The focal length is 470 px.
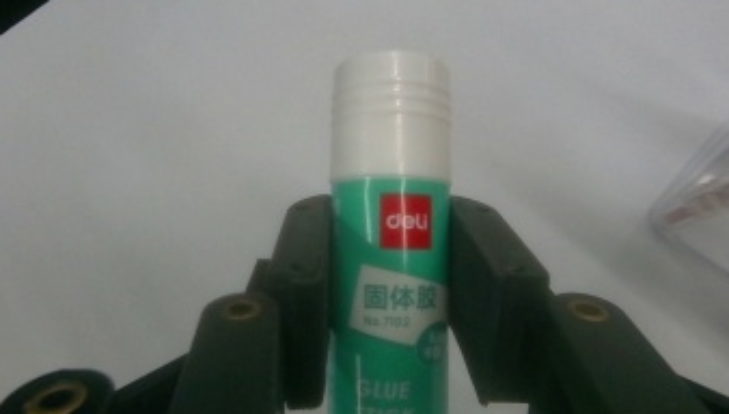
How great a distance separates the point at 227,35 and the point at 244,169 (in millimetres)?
86

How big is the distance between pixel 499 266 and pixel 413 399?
27 millimetres

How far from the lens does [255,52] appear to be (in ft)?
0.804

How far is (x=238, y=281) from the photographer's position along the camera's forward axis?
0.647ft

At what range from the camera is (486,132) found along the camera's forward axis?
0.680ft

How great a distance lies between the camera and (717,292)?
0.170m

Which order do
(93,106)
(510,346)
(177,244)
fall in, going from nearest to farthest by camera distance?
(510,346) → (177,244) → (93,106)

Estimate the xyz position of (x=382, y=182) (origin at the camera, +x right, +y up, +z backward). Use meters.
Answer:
(0.003, 0.004, -0.079)

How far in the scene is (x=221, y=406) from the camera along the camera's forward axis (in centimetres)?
4.7

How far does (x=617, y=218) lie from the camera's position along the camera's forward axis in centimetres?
18.5

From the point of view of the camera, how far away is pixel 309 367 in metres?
0.067

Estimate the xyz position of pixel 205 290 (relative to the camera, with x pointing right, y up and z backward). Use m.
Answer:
(-0.068, -0.035, -0.198)

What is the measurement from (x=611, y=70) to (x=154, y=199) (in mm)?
217

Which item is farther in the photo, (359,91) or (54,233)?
(54,233)

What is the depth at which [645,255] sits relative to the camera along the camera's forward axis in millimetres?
178

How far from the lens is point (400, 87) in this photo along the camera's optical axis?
0.267 ft

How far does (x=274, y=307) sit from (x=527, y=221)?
0.149 meters

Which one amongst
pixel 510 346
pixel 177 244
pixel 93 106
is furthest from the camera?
pixel 93 106

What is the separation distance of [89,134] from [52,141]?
22 mm

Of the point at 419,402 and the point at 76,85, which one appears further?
the point at 76,85

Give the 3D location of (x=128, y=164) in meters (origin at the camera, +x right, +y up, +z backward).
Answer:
(-0.118, 0.021, -0.229)

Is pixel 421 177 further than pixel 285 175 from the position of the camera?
No
